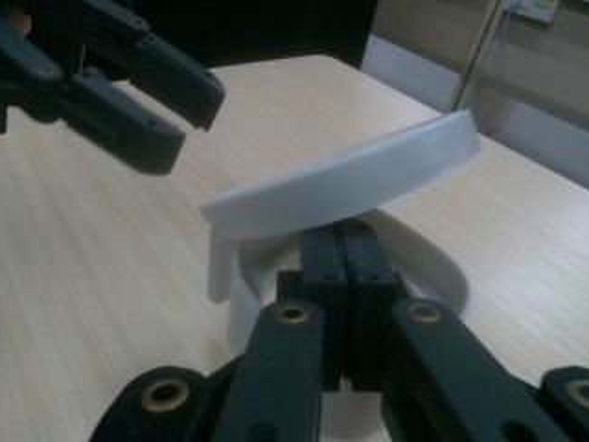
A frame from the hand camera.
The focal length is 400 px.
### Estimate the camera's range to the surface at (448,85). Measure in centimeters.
Somewhere near 204.6 centimeters.

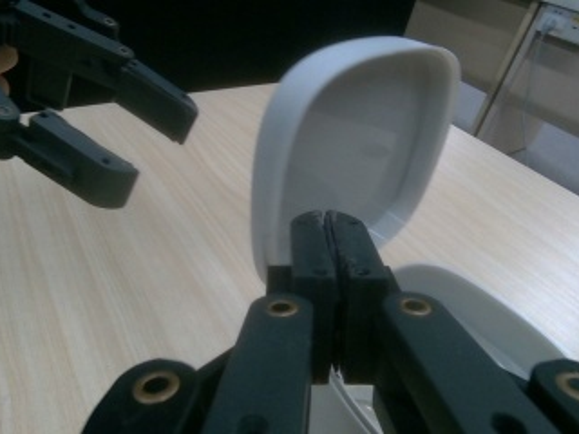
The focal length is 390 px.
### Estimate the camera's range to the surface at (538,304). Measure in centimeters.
Somewhere near 28.9 centimeters.

